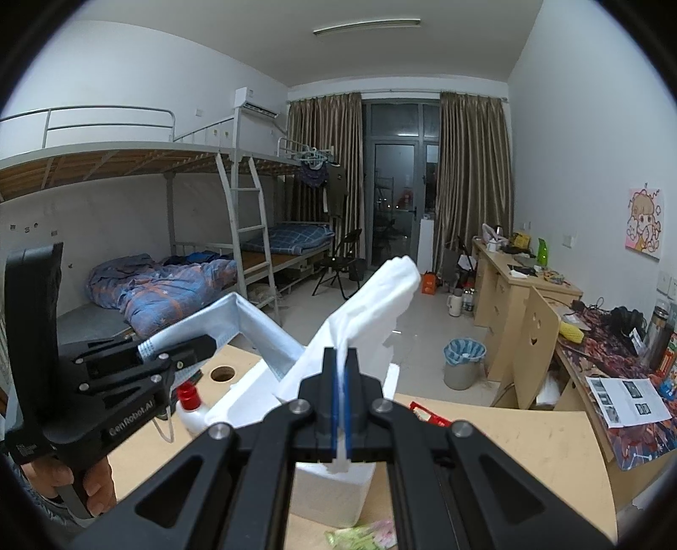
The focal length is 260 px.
Input: Less than 140 centimetres between the lens and the spot at (380, 154)?
Output: no
Input: Less than 700 centimetres between the lens and the spot at (269, 218)?
Output: yes
Input: Less than 500 centimetres between the lens and the spot at (534, 248)?
Output: yes
Input: Less than 600 centimetres between the lens and the spot at (358, 165)?
Output: yes
Input: Less than 160 centimetres between the lens and the spot at (279, 215)?
Output: no
Input: Less than 80 centimetres between the lens and the spot at (144, 179)?
Output: no
Input: Depth of the spot at (280, 364) from the viewer in cm? A rough figure will do. Spell it out.
Output: nineteen centimetres
Input: Could you tell me how far apart the spot at (279, 215) and the spot at (534, 248) really are in cm? A rough figure will do. Spell it out.
Output: three hundred fifty-five centimetres
